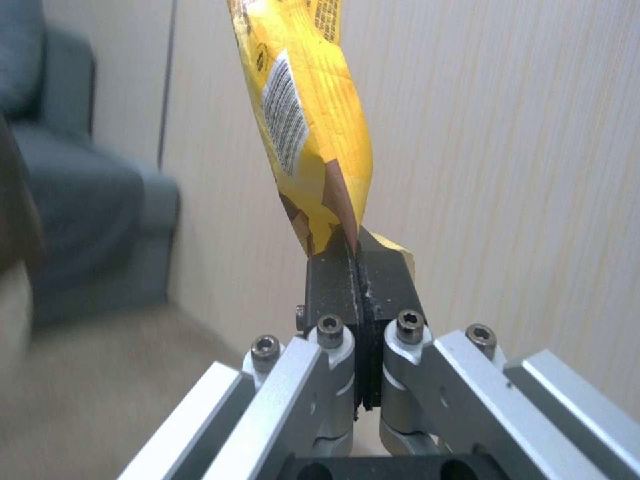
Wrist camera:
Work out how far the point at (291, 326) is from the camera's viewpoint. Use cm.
Its depth is about 72 cm.

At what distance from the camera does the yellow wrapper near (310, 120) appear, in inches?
Estimated at 5 in.

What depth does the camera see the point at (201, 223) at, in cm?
Looks like 83 cm.

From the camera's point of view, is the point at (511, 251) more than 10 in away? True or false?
true

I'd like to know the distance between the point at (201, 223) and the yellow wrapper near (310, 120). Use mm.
Close to 771 mm.

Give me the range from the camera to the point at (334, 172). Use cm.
The camera is 12 cm from the point at (334, 172).

